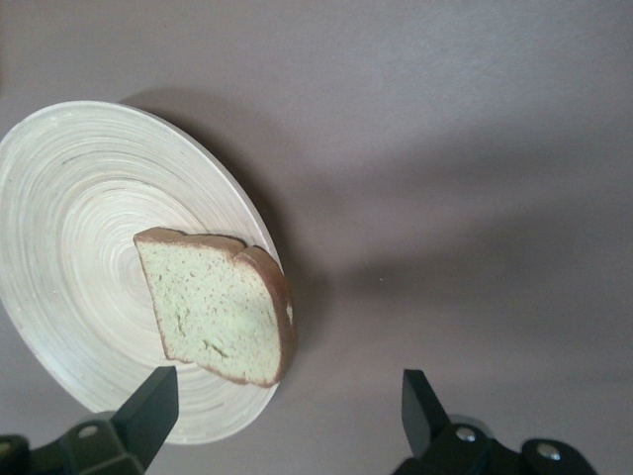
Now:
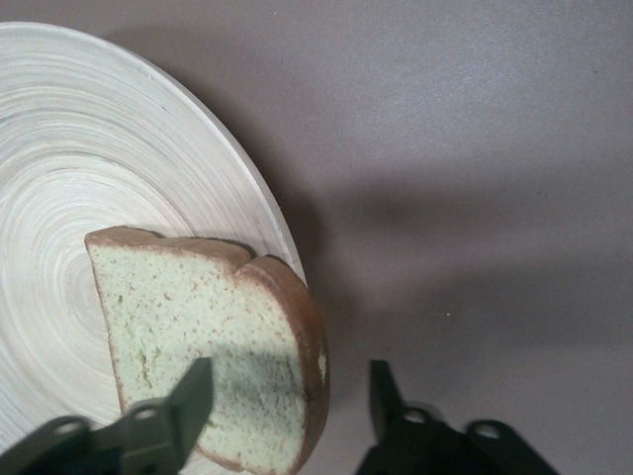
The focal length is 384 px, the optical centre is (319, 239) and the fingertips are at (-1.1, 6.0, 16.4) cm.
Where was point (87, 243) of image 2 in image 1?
[135, 241]
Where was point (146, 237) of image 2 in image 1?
[175, 236]
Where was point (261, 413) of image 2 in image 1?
[255, 344]
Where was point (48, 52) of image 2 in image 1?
[104, 118]
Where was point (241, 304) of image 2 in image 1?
[238, 277]
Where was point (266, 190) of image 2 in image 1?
[250, 204]
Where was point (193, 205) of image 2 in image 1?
[205, 212]
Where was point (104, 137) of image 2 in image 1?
[142, 168]
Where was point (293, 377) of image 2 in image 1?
[272, 320]
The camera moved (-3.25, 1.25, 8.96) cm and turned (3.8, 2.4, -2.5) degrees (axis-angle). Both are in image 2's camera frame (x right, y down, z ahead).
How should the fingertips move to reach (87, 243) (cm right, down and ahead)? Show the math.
Same point in image 1: (135, 241)
Lens distortion: small
Corrected for the turn = (135, 241) rotated by (-3.8, -2.4, 2.5) degrees = (114, 258)
Shift in x = 114 − 87 = 27 px
Pixels from centre = 114 − 319 = -205 px
Depth = (focal length × move right − pixels from centre × move ahead) / shift = (384 × (-3.25) − (-205) × 8.96) / 27 = (-1248 − (-1836.8)) / 27 = 588.8 / 27 = 21.8 cm
Right of the camera = (x − centre x) × depth / focal length = (87 − 319) × 21.8 / 384 = -13.2 cm
Down from the camera = (y − centre y) × depth / focal length = (243 − 239) × 21.8 / 384 = 0.2 cm
From the fingertips = (right, down, depth) − fingertips = (-13.2, 0.2, 21.8) − (-1.1, 6.0, 16.4) = (-12.1, -5.8, 5.4) cm
Would closing now pinch that exact spot? no
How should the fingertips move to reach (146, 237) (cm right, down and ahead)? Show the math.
Same point in image 1: (175, 236)
Lens distortion: small
Corrected for the turn = (175, 236) rotated by (-3.8, -2.4, 2.5) degrees = (156, 255)
Shift in y = 255 − 237 = 18 px
Pixels from centre = 255 − 239 = 16 px
Depth = (focal length × move down − pixels from centre × move ahead) / shift = (384 × 1.25 − 16 × 8.96) / 18 = (480 − 143.36) / 18 = 336.64 / 18 = 18.7 cm
Right of the camera = (x − centre x) × depth / focal length = (146 − 319) × 18.7 / 384 = -8.4 cm
Down from the camera = (y − centre y) × depth / focal length = (237 − 239) × 18.7 / 384 = -0.1 cm
From the fingertips = (right, down, depth) − fingertips = (-8.4, -0.1, 18.7) − (-1.1, 6.0, 16.4) = (-7.3, -6.1, 2.3) cm
Would closing now pinch that exact spot? no
